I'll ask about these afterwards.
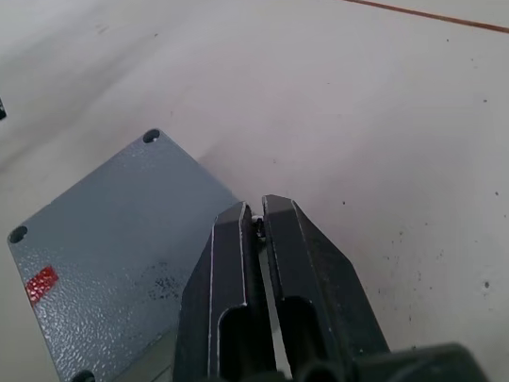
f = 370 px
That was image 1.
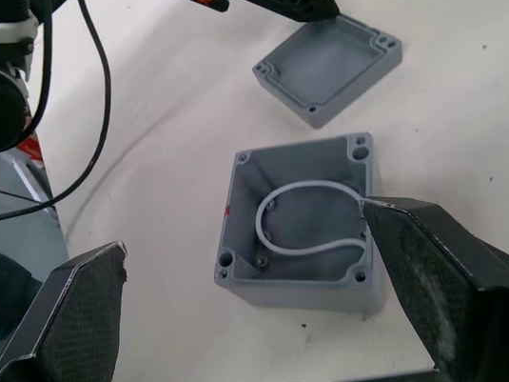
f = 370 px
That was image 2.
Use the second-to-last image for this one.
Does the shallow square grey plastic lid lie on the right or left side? Left.
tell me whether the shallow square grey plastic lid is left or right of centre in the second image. Right.
